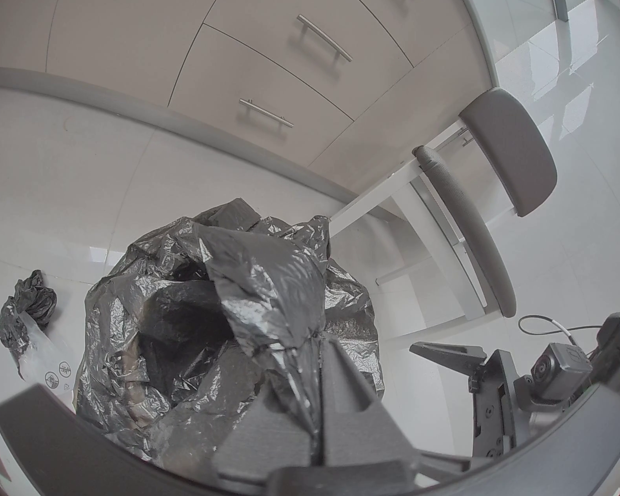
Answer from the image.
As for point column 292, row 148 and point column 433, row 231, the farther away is point column 292, row 148.
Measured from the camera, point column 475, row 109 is 393 millimetres away.
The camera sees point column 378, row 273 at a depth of 875 millimetres.
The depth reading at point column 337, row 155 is 625 millimetres.
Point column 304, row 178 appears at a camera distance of 744 millimetres.
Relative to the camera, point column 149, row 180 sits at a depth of 386 millimetres.
